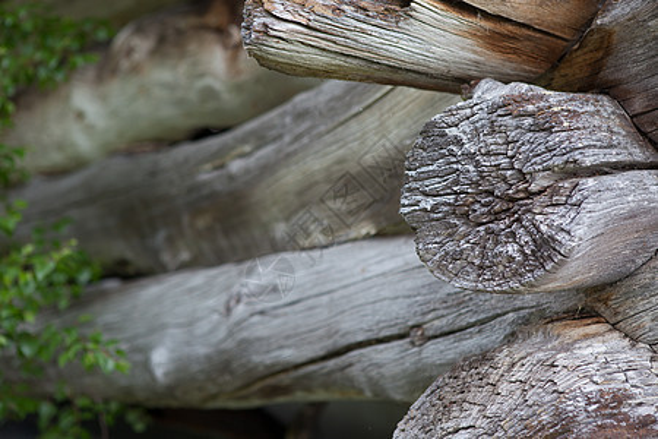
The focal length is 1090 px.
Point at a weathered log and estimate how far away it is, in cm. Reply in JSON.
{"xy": [297, 329], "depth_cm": 167.0}
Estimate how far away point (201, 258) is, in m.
1.939
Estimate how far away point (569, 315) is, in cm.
130.0
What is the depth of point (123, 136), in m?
2.055
